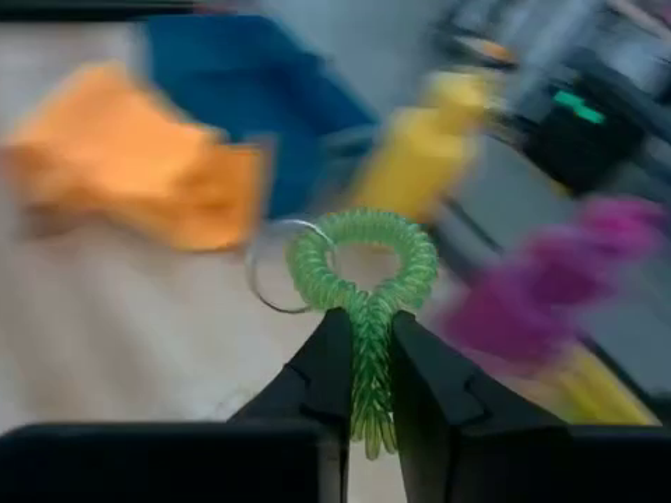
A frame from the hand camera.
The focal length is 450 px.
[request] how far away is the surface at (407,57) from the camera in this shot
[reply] Roughly 302.3 cm from the viewpoint.
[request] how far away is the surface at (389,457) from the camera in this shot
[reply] Roughly 35.4 cm from the viewpoint.
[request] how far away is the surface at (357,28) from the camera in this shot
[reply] Roughly 303.0 cm from the viewpoint.
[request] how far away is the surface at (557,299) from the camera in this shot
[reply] Roughly 29.4 cm from the viewpoint.
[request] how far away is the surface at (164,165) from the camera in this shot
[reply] Roughly 36.8 cm from the viewpoint.
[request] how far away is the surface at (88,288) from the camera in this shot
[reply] Roughly 34.2 cm from the viewpoint.
